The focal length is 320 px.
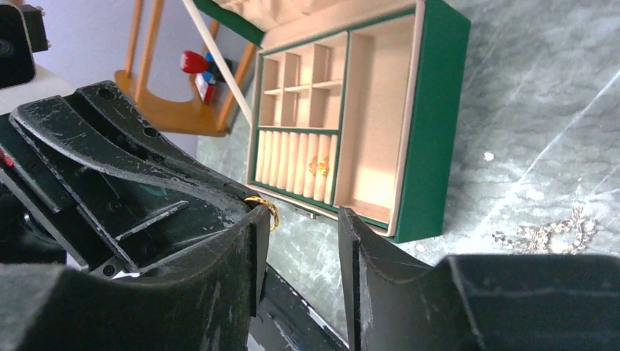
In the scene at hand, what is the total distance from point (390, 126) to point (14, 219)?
266 millimetres

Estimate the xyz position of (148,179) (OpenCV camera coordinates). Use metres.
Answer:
(-0.080, 0.003, 0.151)

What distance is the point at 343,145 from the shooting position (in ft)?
0.90

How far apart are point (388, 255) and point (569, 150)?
0.18 meters

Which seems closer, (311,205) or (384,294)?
(384,294)

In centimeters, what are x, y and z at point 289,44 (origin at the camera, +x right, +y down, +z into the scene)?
(-2.7, -13.5, 32.9)

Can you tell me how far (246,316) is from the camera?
103 millimetres

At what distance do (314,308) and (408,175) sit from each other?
0.24 meters

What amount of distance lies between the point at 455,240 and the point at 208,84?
1.661 ft

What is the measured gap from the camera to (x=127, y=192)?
16.9cm

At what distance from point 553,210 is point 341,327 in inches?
9.48

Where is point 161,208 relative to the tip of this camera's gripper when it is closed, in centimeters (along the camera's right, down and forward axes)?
(-7.5, 0.0, 1.6)

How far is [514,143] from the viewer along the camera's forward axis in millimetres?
219

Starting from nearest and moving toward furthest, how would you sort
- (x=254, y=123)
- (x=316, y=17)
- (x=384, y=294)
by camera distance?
(x=384, y=294) < (x=316, y=17) < (x=254, y=123)

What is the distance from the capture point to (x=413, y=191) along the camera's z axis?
22.8cm

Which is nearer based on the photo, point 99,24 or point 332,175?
point 332,175

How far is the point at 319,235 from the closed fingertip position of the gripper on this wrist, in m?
0.24

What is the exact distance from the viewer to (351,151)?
28.0 cm

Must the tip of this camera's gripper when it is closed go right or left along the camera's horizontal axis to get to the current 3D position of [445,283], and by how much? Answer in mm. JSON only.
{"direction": "right", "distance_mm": 20}

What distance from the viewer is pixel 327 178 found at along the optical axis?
0.29m

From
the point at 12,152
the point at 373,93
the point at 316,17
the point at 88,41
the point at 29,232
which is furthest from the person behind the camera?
the point at 88,41

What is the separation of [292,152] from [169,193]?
181 millimetres

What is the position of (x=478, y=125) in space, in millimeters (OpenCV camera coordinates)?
(123, -37, 238)

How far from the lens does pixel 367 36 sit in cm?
26.3

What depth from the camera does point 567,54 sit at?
0.20 m

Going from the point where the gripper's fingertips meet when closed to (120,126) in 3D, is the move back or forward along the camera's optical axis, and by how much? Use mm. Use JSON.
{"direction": "forward", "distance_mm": 20}

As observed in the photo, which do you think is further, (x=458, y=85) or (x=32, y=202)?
(x=458, y=85)
